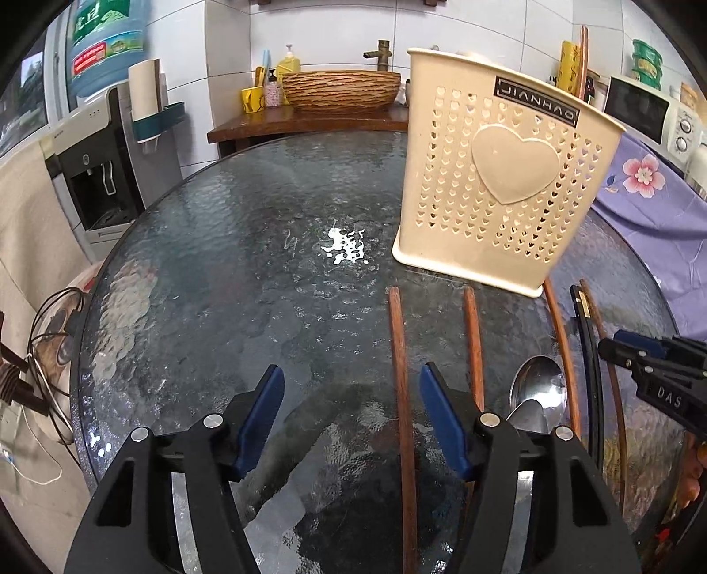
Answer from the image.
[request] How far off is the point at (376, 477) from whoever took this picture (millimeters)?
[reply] 109 millimeters
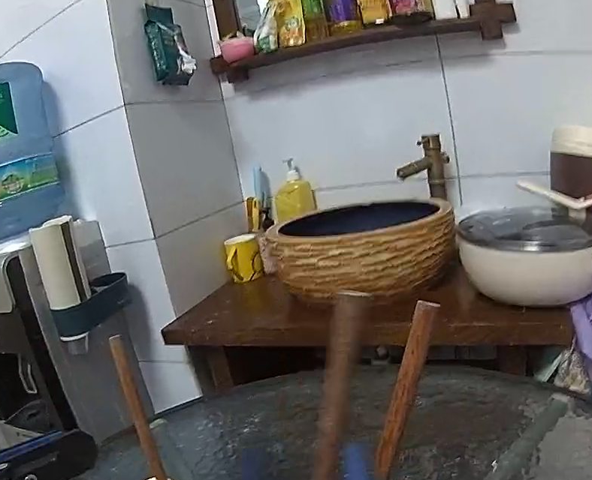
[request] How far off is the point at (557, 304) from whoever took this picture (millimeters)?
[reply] 677 millimeters
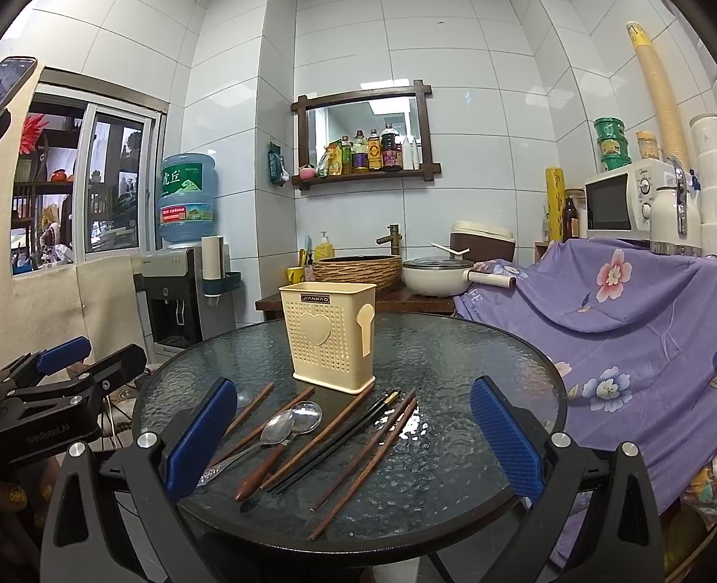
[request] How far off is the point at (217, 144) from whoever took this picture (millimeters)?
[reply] 1162 millimeters
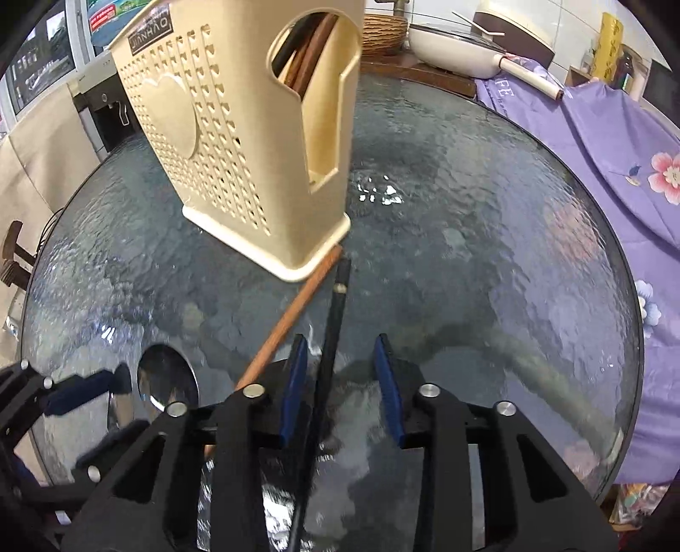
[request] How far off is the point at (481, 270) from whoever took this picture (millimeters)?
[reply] 159 millimeters
